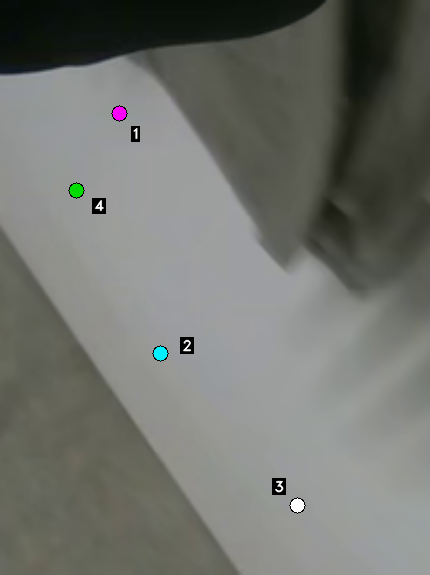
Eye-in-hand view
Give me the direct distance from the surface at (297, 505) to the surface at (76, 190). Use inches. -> approximately 10.5 in
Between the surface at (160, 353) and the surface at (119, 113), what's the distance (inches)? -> approximately 7.5 in
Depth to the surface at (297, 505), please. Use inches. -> approximately 18.1 in
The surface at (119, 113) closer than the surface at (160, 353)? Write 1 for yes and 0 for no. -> 1
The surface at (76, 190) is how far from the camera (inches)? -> approximately 20.7 in
